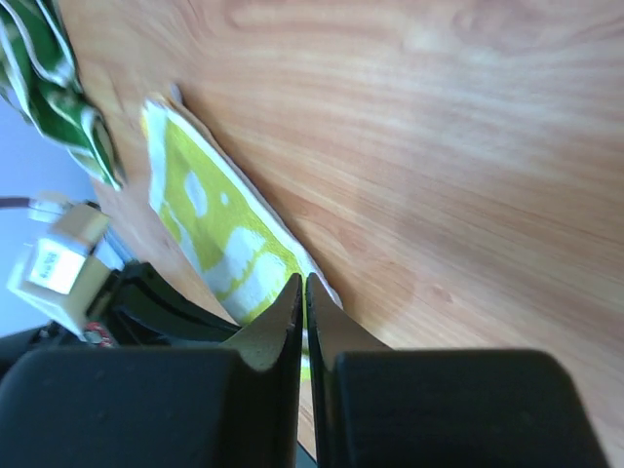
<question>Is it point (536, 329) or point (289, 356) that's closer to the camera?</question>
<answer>Point (289, 356)</answer>
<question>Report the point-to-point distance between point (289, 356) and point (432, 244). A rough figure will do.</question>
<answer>About 0.09 m</answer>
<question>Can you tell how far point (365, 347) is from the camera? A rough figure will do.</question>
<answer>About 0.08 m</answer>
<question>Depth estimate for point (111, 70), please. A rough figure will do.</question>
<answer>About 0.36 m</answer>
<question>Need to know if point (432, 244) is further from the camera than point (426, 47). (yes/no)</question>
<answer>Yes</answer>
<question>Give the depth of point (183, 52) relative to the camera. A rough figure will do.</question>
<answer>About 0.24 m</answer>
